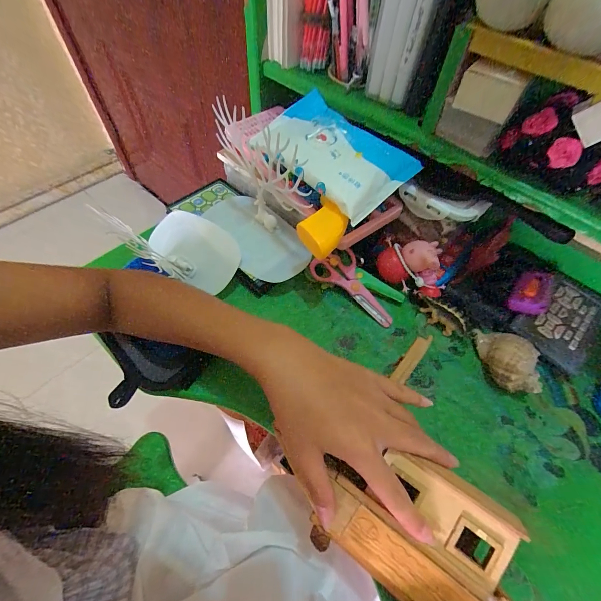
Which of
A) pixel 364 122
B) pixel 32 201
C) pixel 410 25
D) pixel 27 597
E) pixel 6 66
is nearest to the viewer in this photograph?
pixel 27 597

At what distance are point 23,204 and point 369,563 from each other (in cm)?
184.2

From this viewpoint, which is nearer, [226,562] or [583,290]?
[226,562]

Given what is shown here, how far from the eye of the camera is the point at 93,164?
148.9cm

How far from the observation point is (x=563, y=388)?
34.2 centimetres

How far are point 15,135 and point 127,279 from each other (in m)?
1.53

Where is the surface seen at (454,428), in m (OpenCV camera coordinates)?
(0.158, 0.132, 0.318)

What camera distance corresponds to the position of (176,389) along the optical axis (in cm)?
32.5

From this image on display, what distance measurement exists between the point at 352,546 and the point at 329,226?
270mm

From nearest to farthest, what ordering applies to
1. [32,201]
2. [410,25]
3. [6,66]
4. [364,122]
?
[410,25], [364,122], [6,66], [32,201]

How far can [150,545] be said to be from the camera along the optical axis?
0.37m

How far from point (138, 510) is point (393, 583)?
1.143 feet

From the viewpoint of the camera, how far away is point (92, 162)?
58.36 inches

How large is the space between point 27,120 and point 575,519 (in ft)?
6.25

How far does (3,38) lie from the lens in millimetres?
1112

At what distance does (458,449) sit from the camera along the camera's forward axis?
1.012 feet

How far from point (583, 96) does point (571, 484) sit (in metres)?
0.35

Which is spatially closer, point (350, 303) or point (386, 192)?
point (386, 192)

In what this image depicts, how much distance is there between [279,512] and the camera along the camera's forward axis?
0.36 m

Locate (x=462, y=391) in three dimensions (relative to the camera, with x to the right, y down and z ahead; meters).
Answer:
(0.177, 0.099, 0.339)

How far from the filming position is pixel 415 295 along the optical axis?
388 millimetres

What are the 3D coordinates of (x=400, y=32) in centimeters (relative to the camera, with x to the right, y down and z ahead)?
(10.3, -27.6, 31.9)

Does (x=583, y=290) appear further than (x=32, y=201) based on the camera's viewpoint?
No
